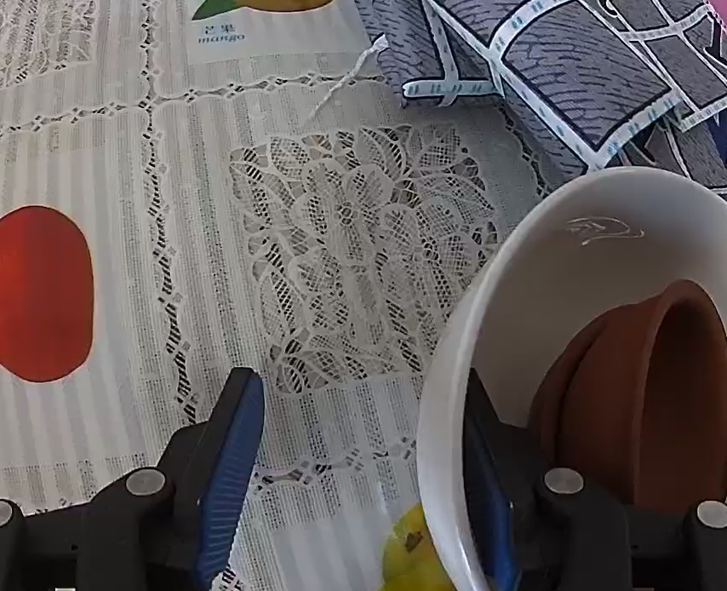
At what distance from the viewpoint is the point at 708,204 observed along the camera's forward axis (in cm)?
11.4

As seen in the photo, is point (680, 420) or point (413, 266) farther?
point (413, 266)

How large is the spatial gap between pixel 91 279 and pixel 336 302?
70 millimetres

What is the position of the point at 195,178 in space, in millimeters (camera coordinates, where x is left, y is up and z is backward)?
(50, 34, -148)

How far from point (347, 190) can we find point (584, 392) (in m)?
0.093

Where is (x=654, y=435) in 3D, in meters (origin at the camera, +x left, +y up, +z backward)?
(-0.072, -0.036, -0.113)

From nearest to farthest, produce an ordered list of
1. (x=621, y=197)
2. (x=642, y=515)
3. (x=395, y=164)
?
(x=642, y=515) → (x=621, y=197) → (x=395, y=164)

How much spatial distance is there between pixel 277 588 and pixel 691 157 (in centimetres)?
20.7

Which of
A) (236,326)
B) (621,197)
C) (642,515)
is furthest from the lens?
(236,326)

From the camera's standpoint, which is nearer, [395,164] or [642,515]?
[642,515]

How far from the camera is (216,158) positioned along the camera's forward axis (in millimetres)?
151

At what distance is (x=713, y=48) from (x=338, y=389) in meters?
0.228

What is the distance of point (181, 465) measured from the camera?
85 millimetres

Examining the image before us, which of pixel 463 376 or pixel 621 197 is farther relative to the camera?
pixel 621 197

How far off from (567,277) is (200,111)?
4.75 inches

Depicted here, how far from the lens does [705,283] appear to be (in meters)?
0.126

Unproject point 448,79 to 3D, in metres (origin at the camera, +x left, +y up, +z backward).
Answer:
(-0.027, 0.067, -0.154)

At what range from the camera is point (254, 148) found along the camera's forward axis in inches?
6.11

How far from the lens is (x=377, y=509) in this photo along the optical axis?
0.433ft

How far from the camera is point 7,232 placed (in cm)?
13.0

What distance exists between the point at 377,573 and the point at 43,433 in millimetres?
96

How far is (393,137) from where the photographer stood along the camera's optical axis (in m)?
0.165

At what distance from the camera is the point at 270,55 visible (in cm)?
16.7
